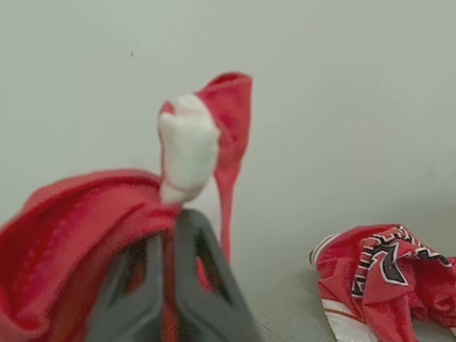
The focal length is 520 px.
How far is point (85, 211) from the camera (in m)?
0.096
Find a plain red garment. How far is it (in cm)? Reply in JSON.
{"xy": [388, 276], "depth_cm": 52.0}
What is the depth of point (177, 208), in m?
0.099
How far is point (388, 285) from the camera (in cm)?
51.7
